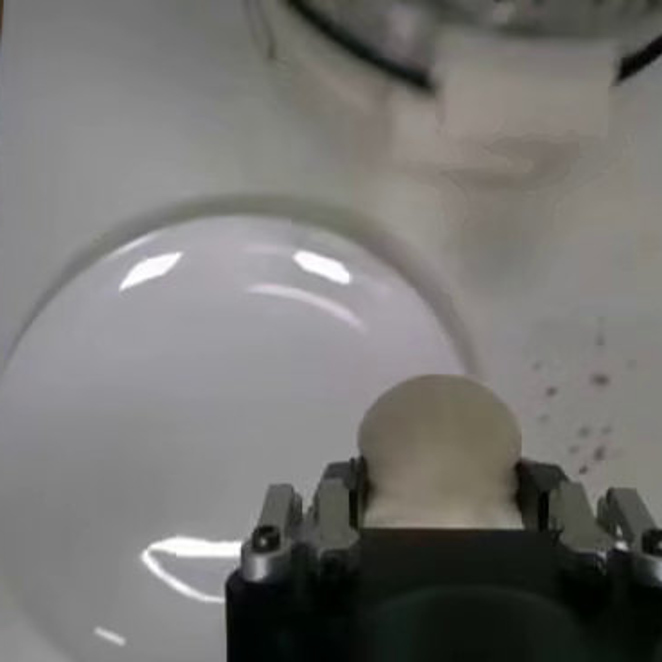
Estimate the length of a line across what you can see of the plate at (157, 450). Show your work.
True size ≈ 31.1 cm
Edges: (31, 611), (335, 239)
Size in pixels = √((335 - 31)² + (611 - 239)²) = 480 px
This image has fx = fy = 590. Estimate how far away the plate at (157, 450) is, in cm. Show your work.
Depth = focal length × true size / size in pixels = 590 × 31.1 / 480 = 38.2 cm
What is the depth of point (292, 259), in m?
0.41
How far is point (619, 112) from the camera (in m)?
0.48
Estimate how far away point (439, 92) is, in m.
0.26
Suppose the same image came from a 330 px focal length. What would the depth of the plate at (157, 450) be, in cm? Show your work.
Depth = focal length × true size / size in pixels = 330 × 31.1 / 480 = 21.4 cm
